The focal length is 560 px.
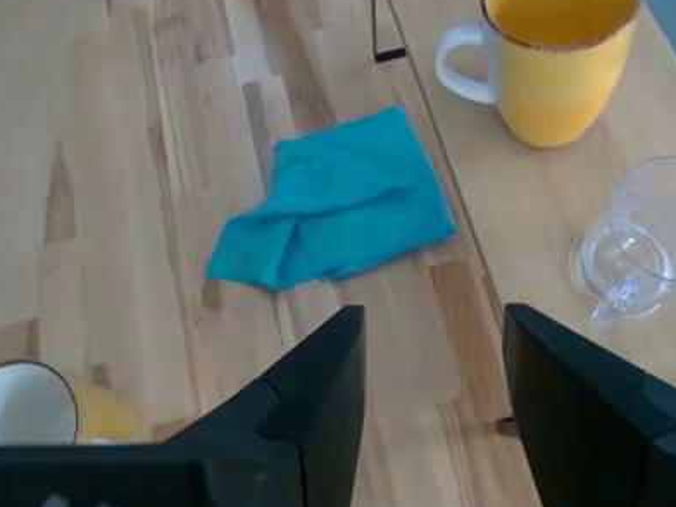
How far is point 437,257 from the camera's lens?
523mm

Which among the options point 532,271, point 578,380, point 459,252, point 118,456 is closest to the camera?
point 118,456

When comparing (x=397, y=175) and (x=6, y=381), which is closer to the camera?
(x=6, y=381)

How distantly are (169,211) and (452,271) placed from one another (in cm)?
28.1

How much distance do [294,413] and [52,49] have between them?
2.324ft

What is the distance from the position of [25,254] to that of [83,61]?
229 millimetres

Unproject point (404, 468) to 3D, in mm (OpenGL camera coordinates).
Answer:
(56, -177, -463)

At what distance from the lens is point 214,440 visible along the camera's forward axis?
0.06 m

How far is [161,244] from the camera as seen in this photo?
1.807ft

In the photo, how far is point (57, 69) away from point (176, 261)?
27.9cm

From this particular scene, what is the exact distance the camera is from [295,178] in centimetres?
53.2

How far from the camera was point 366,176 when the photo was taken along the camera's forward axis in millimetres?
532

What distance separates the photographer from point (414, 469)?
1.514ft

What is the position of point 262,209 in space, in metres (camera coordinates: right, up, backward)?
(-0.068, 0.041, -0.527)

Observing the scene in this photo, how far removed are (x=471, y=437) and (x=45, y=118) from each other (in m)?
0.54

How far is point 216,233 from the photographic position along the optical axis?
54.9 cm

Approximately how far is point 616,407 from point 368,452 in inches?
16.98

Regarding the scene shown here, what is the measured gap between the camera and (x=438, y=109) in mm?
406

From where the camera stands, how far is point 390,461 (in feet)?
1.53

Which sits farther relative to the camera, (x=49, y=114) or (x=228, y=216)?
(x=49, y=114)

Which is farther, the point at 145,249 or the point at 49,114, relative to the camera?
the point at 49,114

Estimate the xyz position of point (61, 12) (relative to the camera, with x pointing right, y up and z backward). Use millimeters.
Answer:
(-321, 281, -667)

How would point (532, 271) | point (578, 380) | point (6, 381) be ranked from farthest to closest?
point (6, 381) → point (532, 271) → point (578, 380)
